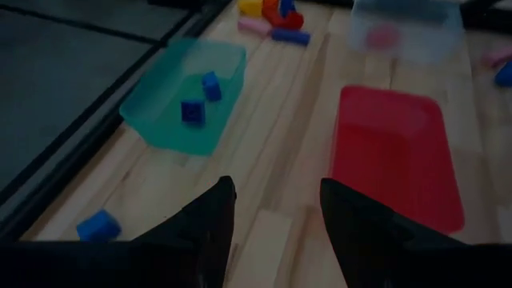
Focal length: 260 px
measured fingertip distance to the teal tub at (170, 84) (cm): 38.2
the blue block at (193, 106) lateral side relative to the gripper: left
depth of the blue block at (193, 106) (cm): 37.8
